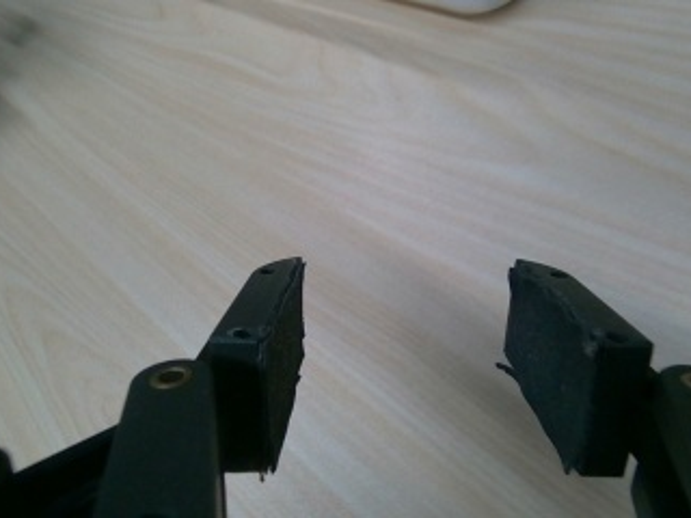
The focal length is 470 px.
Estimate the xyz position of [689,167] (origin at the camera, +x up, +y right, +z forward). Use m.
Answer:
(0.029, 0.109, 0.144)

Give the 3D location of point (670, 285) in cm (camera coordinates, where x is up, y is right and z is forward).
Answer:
(-0.8, 9.5, 13.4)

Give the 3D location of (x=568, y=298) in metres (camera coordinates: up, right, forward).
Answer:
(-0.007, 0.039, 0.081)

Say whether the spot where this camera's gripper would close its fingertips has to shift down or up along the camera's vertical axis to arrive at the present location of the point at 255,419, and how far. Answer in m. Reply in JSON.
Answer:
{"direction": "down", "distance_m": 0.017}

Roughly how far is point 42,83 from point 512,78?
0.285 meters

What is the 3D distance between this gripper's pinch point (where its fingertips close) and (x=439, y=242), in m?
0.058

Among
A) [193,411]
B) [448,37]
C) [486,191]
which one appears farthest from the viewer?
[448,37]

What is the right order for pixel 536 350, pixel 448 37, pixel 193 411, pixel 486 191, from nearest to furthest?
1. pixel 193 411
2. pixel 536 350
3. pixel 486 191
4. pixel 448 37

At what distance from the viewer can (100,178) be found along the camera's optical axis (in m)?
0.243

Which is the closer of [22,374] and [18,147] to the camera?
[22,374]

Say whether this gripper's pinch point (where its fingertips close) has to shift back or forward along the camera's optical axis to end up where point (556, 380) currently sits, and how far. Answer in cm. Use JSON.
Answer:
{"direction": "back", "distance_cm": 3.1}

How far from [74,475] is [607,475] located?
7.9 cm

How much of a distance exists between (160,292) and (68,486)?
0.474 feet

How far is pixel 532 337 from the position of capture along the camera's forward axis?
91 mm

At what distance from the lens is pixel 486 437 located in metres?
0.136

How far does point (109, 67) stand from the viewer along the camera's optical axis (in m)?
0.278

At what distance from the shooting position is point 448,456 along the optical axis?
0.452 ft

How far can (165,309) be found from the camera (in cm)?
19.6

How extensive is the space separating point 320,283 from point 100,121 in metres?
0.174

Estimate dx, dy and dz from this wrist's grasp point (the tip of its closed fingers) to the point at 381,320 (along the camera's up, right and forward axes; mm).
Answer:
(-13, 0, 49)

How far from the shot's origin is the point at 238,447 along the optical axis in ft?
0.248

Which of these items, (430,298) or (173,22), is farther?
(173,22)

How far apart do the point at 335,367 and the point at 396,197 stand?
67mm

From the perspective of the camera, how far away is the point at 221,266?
0.194 metres

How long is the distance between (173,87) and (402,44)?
0.124 meters

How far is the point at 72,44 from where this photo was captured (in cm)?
30.4

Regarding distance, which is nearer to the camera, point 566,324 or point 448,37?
point 566,324
